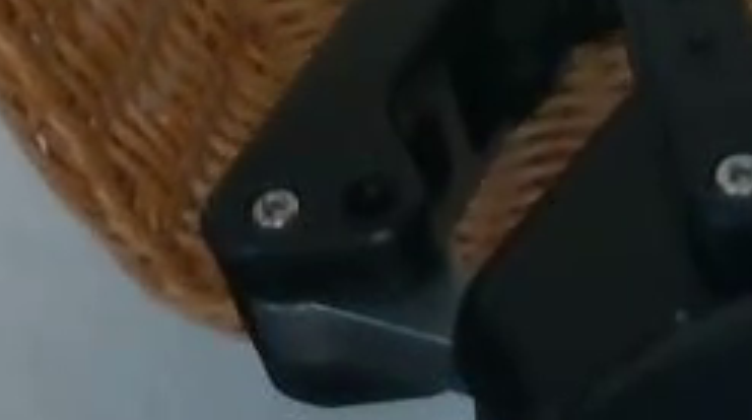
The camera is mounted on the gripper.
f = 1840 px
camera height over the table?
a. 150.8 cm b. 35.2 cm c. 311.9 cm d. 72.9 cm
b.
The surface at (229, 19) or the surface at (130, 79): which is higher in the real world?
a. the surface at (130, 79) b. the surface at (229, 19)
a.
